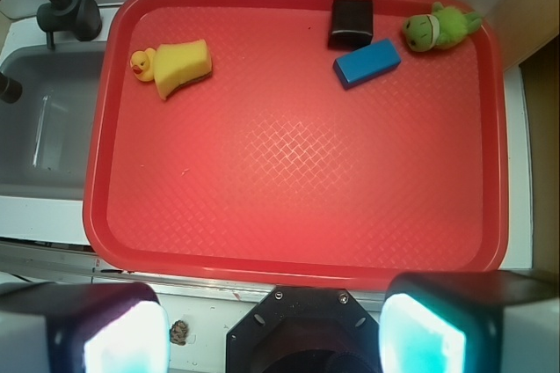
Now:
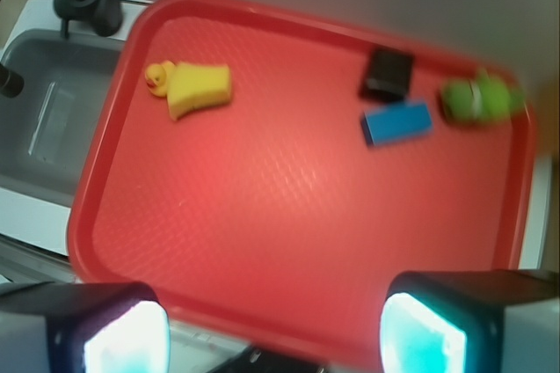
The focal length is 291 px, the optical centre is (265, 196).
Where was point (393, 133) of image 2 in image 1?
[365, 71]
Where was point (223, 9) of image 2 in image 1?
out of view
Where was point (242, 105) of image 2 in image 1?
[223, 74]
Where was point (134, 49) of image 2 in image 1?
[116, 45]
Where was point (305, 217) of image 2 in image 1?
[300, 163]
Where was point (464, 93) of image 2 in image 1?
[423, 23]
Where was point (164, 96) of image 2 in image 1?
[151, 79]
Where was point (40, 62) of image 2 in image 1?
[31, 76]
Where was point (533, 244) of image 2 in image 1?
[518, 150]
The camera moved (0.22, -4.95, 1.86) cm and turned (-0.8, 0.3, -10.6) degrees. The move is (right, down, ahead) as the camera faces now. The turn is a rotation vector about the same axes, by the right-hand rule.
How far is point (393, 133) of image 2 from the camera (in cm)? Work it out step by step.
In image 1: (365, 71)
Lens distortion: small
With the camera's turn undone = (365, 71) rotated by (0.8, -0.3, 10.6) degrees = (386, 87)
Parallax in y = 87 - 133 = -46 px
Pixels from centre = 87 - 196 = -109 px
Depth = (focal length * move down - pixels from centre * move ahead) / parallax = (291 * (-4.95) - (-109) * 1.86) / (-46) = (-1440.45 - (-202.74)) / (-46) = -1237.71 / (-46) = 26.9 cm
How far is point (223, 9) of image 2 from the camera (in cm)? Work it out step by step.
In image 1: out of view, so can't triangulate
Depth ~ 28.1 cm
